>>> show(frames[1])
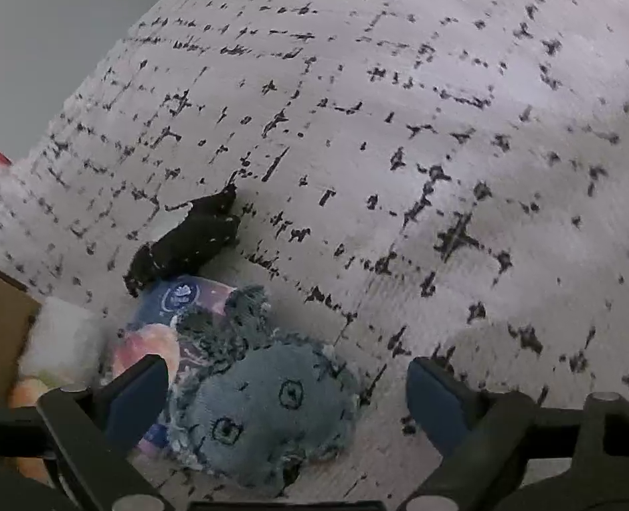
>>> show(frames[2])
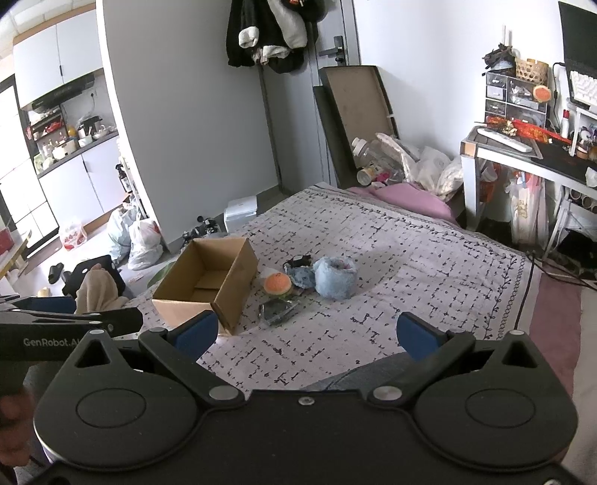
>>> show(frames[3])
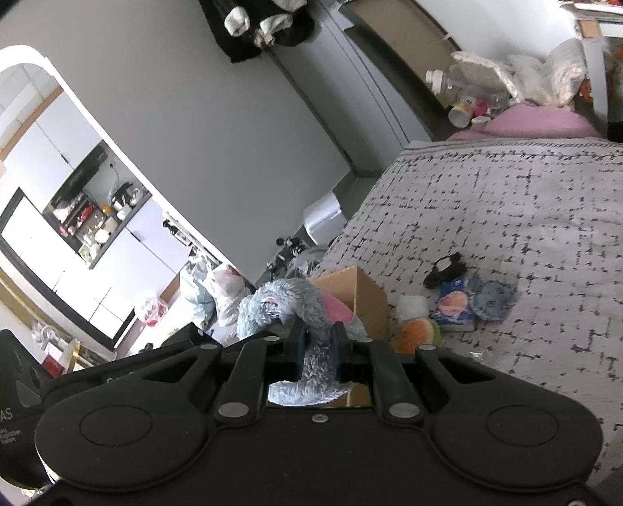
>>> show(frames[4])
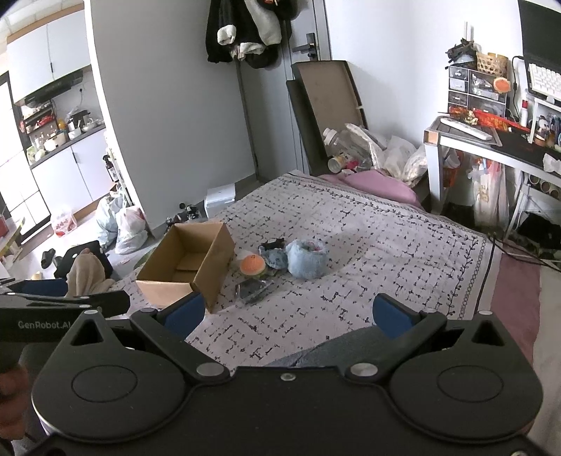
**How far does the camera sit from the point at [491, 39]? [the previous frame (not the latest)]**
The point at [491, 39] sits about 24.3 inches away.

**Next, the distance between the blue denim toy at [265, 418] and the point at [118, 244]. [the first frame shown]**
roughly 5.9 inches

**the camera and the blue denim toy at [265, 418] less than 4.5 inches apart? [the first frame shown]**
No

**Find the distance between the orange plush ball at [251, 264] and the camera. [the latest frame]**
Somewhere near 21.2 inches.

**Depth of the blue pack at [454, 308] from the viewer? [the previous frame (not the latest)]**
12.7 inches, roughly.

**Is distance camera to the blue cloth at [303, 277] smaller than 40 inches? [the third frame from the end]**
Yes

